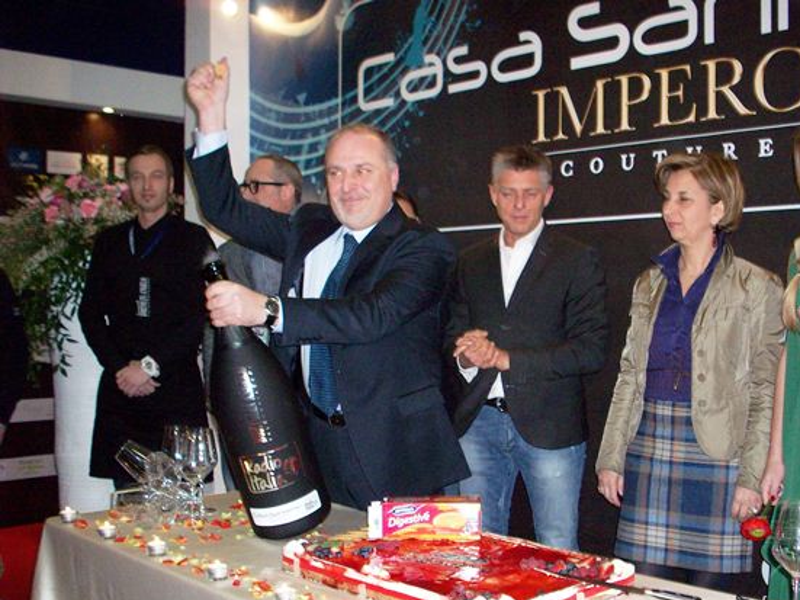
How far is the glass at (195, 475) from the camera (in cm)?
247.0
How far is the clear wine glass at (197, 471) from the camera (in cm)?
247.0
